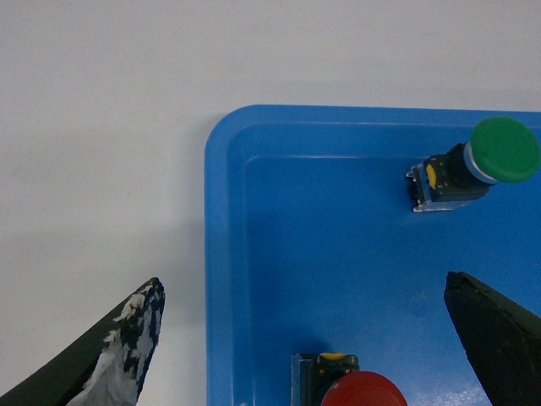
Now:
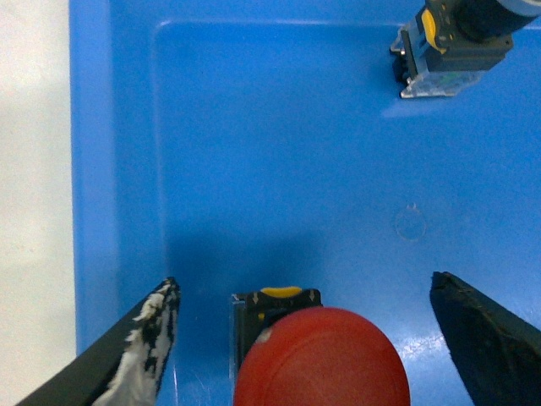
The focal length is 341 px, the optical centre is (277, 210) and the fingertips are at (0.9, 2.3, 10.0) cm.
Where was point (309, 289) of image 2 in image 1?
[351, 355]
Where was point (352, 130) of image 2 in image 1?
[378, 236]
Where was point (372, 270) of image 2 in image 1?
[391, 340]
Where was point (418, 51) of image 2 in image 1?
[425, 185]
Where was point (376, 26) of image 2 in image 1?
[396, 158]
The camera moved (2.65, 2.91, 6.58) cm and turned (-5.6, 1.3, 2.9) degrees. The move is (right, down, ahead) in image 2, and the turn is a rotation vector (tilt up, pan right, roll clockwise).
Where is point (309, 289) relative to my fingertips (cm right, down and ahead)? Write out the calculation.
In image 1: (351, 355)
Lens distortion: small
Without the rotation = (351, 355) rotated by (5.6, -1.3, -2.9) degrees = (347, 313)
Shift in x = 347 - 309 = 38 px
Pixels from centre = 347 - 277 = 70 px
Depth = (focal length * move right - pixels from centre * move ahead) / shift = (341 * 2.65 - 70 * 6.58) / 38 = (903.65 - 460.6) / 38 = 443.05 / 38 = 11.7 cm
Right of the camera = (x - centre x) * depth / focal length = (309 - 277) * 11.7 / 341 = 1.1 cm
Down from the camera = (y - centre y) * depth / focal length = (289 - 210) * 11.7 / 341 = 2.7 cm
From the fingertips = (right, down, depth) - fingertips = (1.1, 2.7, 11.7) - (0.9, 2.3, 10.0) = (0.2, 0.4, 1.7) cm
Between the fingers? maybe
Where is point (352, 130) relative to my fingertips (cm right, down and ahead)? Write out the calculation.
In image 1: (378, 236)
Lens distortion: small
Without the rotation = (378, 236) rotated by (5.6, -1.3, -2.9) degrees = (370, 198)
Shift in y = 198 - 130 = 68 px
Pixels from centre = 198 - 210 = -12 px
Depth = (focal length * move down - pixels from centre * move ahead) / shift = (341 * 2.91 - (-12) * 6.58) / 68 = (992.31 - (-78.96)) / 68 = 1071.27 / 68 = 15.8 cm
Right of the camera = (x - centre x) * depth / focal length = (352 - 277) * 15.8 / 341 = 3.5 cm
Down from the camera = (y - centre y) * depth / focal length = (130 - 210) * 15.8 / 341 = -3.7 cm
From the fingertips = (right, down, depth) - fingertips = (3.5, -3.7, 15.8) - (0.9, 2.3, 10.0) = (2.6, -6.0, 5.8) cm
Between the fingers? no
